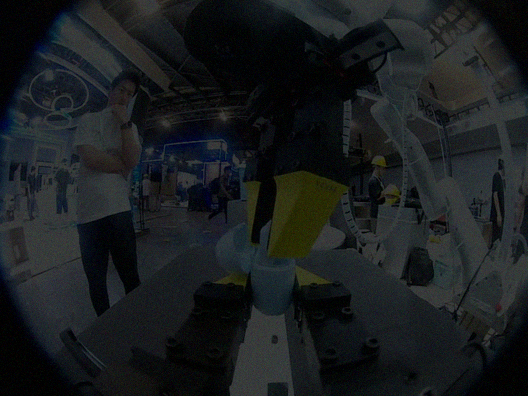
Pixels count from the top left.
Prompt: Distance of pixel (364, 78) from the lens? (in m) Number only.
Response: 0.06

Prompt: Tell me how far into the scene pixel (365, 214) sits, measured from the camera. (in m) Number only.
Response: 2.45

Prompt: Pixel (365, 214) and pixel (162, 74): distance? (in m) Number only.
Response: 4.97

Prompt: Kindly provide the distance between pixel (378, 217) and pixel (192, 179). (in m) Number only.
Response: 6.17

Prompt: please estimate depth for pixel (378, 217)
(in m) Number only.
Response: 1.94

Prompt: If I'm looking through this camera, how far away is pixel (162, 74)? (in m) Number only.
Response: 2.51

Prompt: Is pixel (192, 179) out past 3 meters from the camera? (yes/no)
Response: yes

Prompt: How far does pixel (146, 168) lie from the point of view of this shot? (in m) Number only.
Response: 5.58

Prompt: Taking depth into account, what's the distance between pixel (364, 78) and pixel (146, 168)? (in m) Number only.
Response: 7.65

